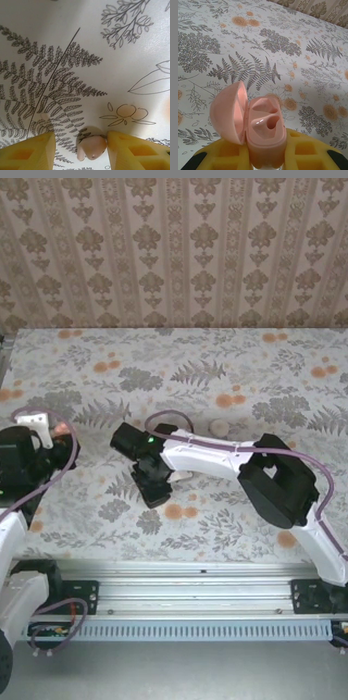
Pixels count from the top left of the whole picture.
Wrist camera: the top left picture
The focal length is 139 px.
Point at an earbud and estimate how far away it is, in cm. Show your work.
Position in the image: (92, 147)
Edge pixels: (90, 136), (92, 159)
Size in pixels = sqrt((92 - 90)^2 + (159 - 136)^2) = 23 px
Real size ≈ 1.4 cm
Distance = focal length * real size / size in pixels = 139 * 1.4 / 23 = 8.5 cm
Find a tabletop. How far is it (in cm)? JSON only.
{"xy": [124, 53], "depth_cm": 5.8}
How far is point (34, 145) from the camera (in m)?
0.072
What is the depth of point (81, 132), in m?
0.093
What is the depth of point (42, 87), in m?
0.073
